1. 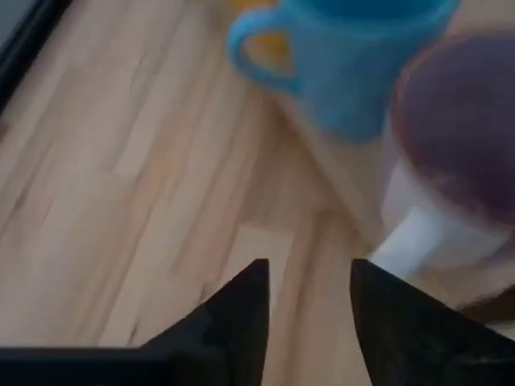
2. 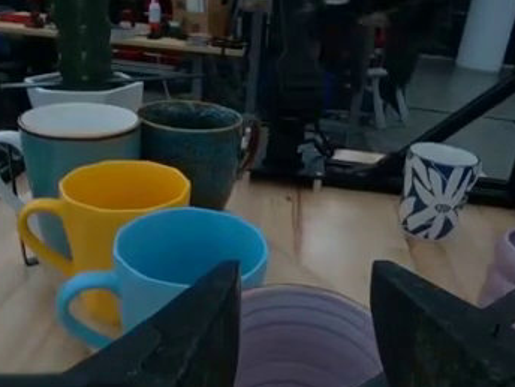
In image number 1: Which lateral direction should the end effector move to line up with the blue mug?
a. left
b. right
b.
